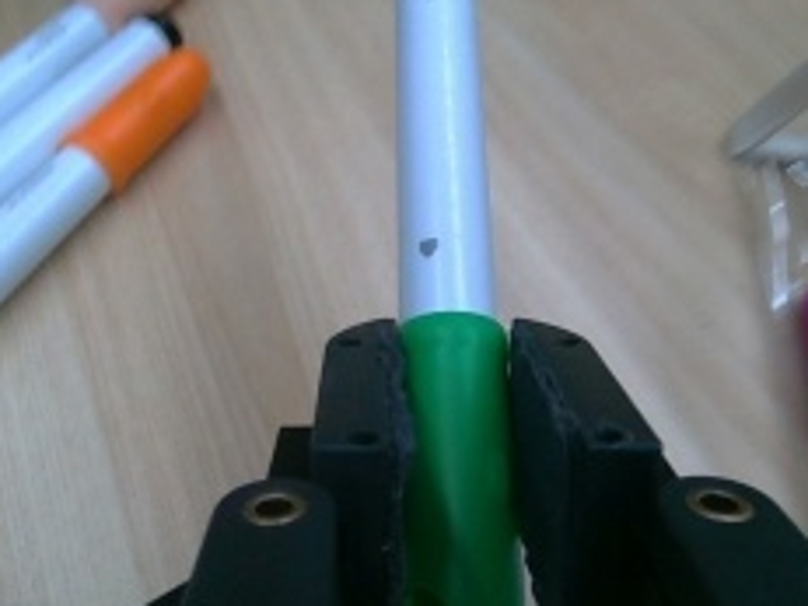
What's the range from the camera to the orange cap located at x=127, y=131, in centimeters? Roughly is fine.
19 centimeters
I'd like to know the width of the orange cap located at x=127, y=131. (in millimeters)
16 millimeters
